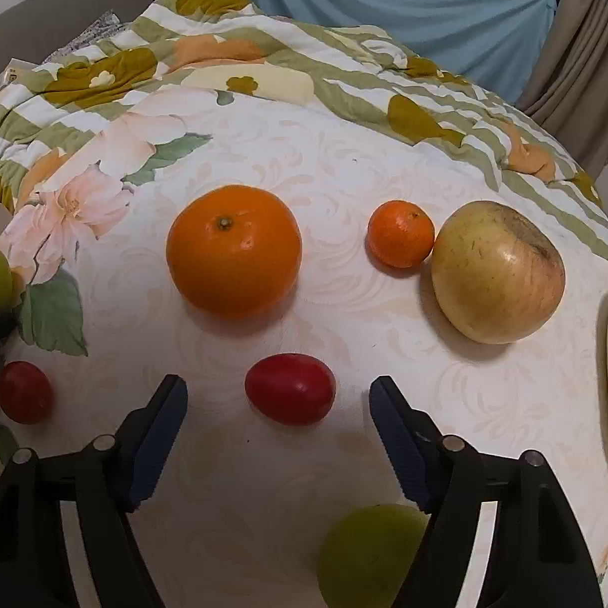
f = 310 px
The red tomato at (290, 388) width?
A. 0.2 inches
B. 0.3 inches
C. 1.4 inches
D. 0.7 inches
C.
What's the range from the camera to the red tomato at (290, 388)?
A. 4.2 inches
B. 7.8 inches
A.
